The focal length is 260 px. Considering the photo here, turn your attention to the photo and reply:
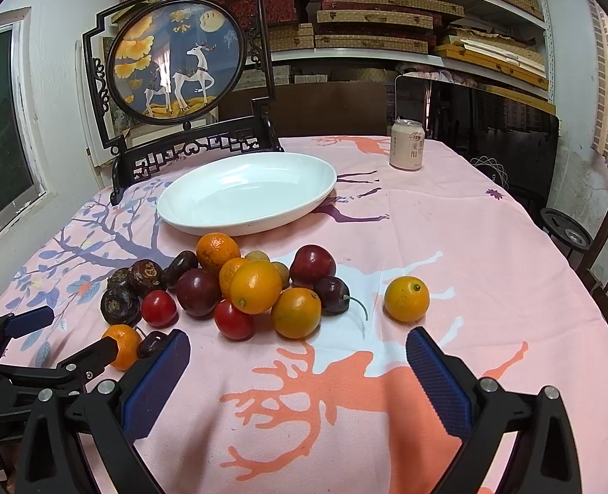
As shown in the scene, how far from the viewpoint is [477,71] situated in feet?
2.82

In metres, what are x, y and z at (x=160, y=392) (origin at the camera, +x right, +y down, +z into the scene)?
(-0.053, 0.054, 0.075)

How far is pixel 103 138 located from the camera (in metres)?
0.42

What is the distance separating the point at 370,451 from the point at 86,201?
1.60 m

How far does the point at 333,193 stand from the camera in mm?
372

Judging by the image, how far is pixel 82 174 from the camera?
1001 mm

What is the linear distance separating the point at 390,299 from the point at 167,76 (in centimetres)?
57.3

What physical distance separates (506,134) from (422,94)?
1.16m

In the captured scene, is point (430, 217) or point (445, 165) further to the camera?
point (445, 165)

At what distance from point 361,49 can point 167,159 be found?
997mm

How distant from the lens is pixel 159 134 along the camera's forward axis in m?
1.19

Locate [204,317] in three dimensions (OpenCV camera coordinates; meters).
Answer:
(-0.085, 0.060, 0.208)

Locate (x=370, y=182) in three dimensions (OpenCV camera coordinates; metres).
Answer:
(0.105, -0.102, 0.397)

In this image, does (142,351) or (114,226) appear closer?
(142,351)

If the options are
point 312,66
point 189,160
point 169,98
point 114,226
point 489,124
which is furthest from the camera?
point 489,124

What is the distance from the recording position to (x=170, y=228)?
330 mm

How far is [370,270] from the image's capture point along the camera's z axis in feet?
0.79

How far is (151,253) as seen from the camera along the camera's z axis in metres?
0.29

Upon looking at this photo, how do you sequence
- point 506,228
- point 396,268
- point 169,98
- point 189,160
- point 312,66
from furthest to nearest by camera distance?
point 312,66 → point 189,160 → point 169,98 → point 506,228 → point 396,268

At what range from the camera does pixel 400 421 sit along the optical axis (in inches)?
4.96

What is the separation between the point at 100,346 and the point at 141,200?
1.256ft

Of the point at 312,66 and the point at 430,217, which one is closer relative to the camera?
the point at 430,217

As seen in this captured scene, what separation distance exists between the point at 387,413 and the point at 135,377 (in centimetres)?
14.0
